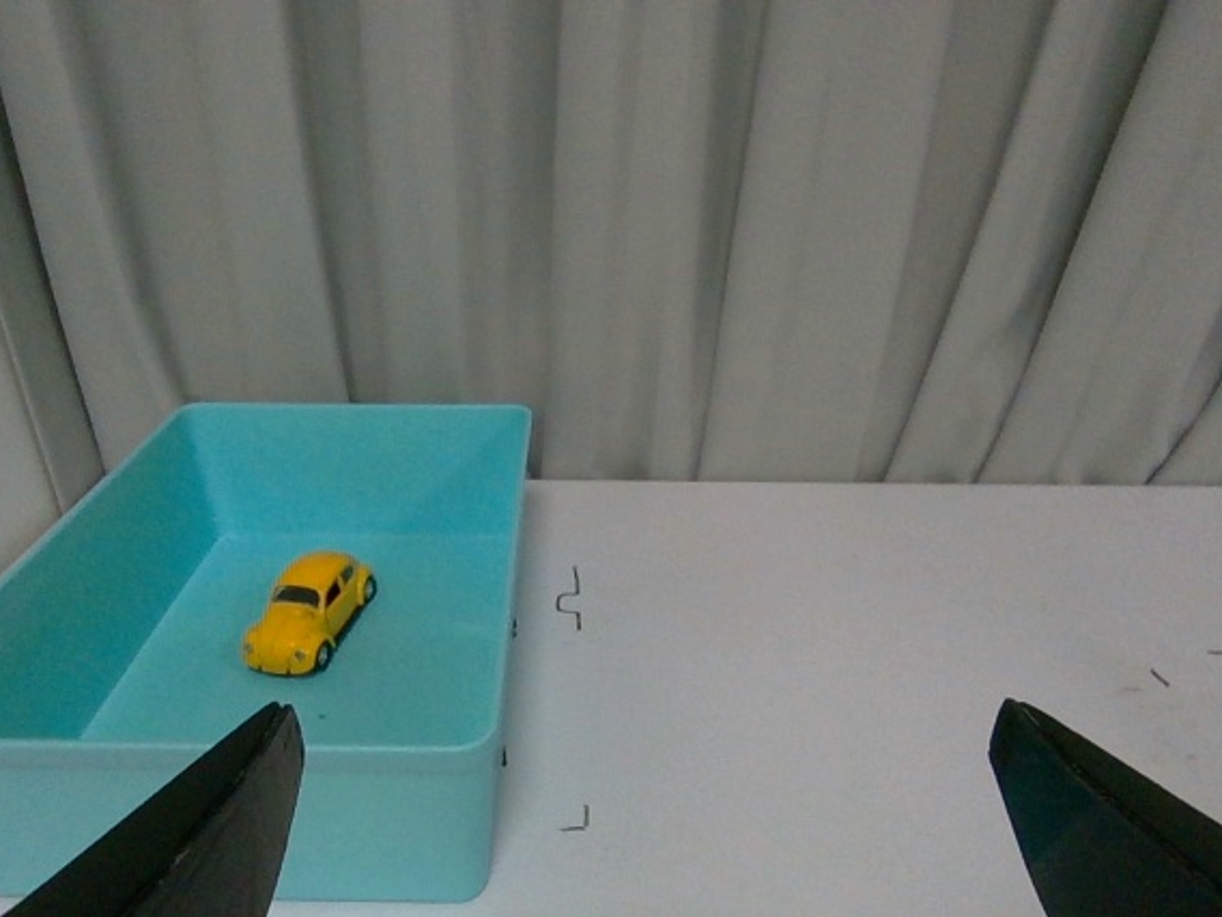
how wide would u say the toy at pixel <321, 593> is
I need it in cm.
A grasp on the toy at pixel <321, 593> requires a jaw opening of about 4.7 cm.
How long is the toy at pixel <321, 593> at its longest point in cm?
The span of the toy at pixel <321, 593> along its longest direction is 8.3 cm.
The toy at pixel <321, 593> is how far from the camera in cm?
From where the picture was taken, the toy at pixel <321, 593> is about 48.3 cm away.
